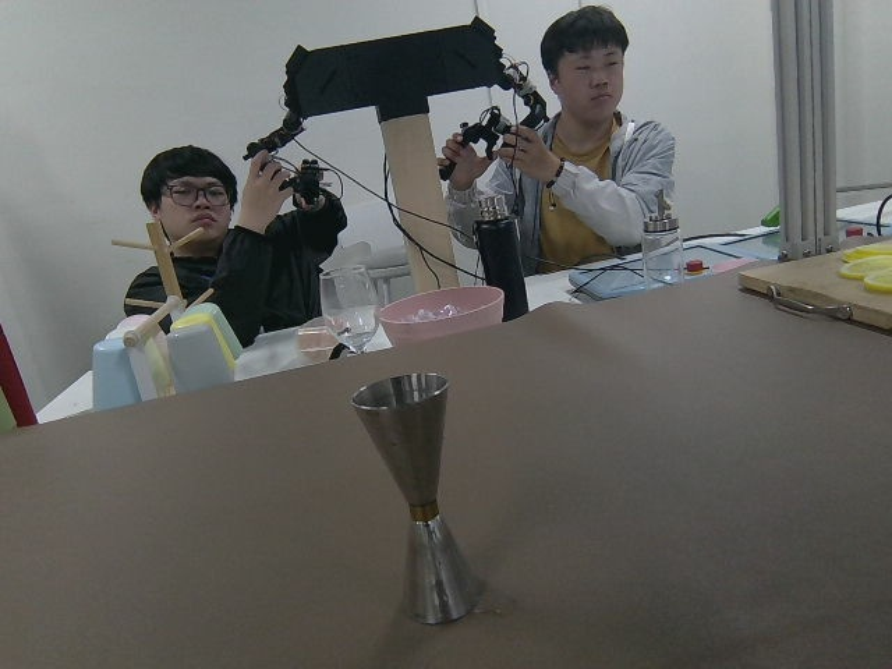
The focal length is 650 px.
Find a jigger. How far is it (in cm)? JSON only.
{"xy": [400, 410], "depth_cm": 28.9}
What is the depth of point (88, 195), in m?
2.367
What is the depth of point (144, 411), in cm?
72.1
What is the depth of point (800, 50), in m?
0.758
